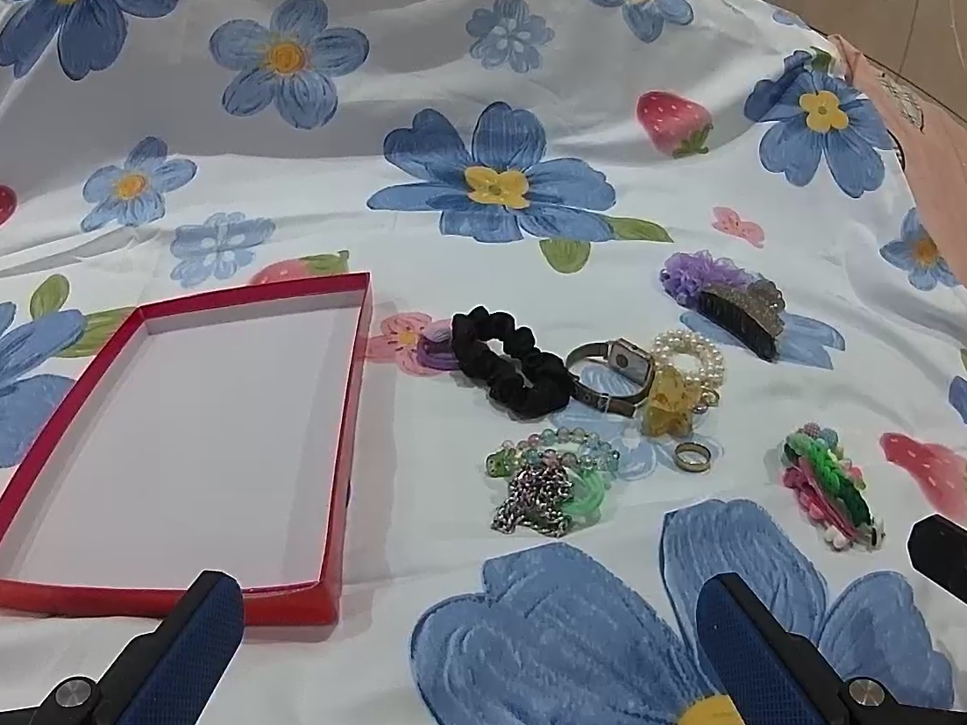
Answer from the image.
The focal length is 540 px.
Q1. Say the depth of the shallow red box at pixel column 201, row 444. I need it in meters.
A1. The depth is 0.298 meters.

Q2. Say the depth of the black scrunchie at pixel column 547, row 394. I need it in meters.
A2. The depth is 0.324 meters.

